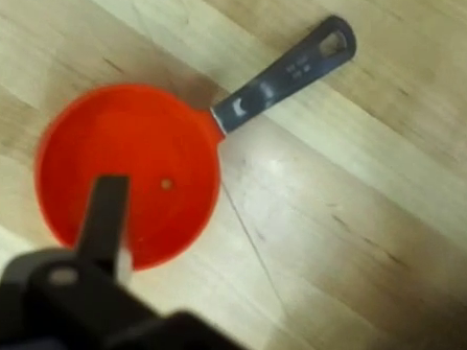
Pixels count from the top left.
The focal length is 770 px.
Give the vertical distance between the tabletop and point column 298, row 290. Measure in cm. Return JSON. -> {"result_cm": 0.0}
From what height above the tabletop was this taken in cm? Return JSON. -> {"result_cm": 33.3}
